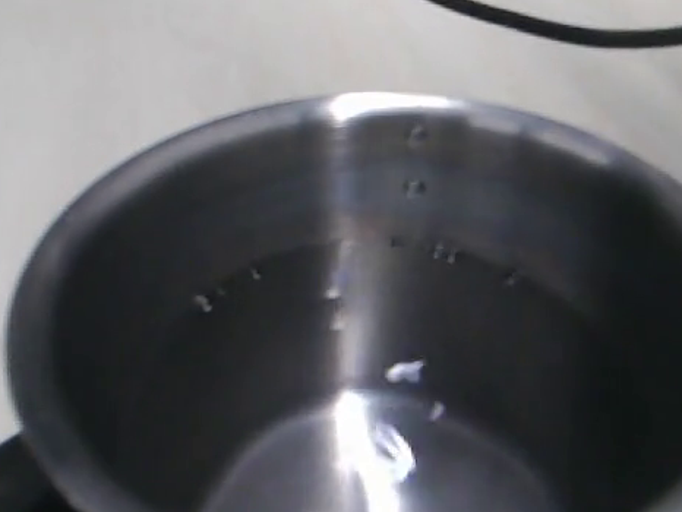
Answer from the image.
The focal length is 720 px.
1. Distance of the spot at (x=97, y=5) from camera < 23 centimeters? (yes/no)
No
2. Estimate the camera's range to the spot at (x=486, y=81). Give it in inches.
The camera is 12.3 inches from the spot at (x=486, y=81).
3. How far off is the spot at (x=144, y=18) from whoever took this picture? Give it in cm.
Roughly 35.4 centimeters from the viewpoint.
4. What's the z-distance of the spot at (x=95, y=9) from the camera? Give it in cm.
36.0 centimeters.
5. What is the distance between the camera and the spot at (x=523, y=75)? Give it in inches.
Depth: 12.5 inches.
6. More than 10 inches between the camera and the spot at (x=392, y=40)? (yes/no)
Yes
